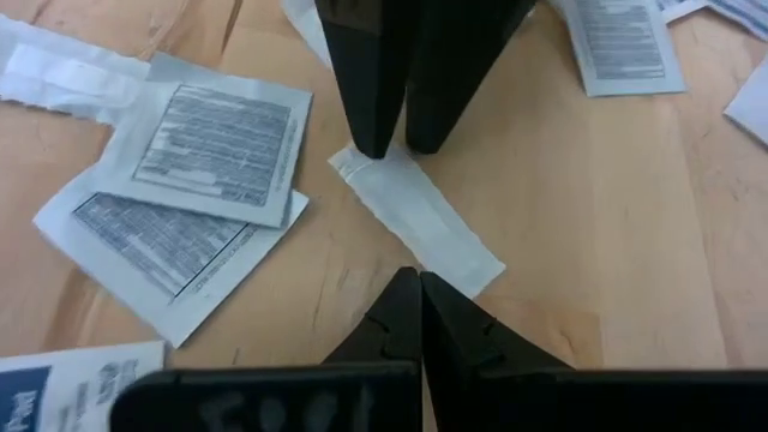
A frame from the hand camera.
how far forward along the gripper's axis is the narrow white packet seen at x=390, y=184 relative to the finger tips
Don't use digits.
two centimetres
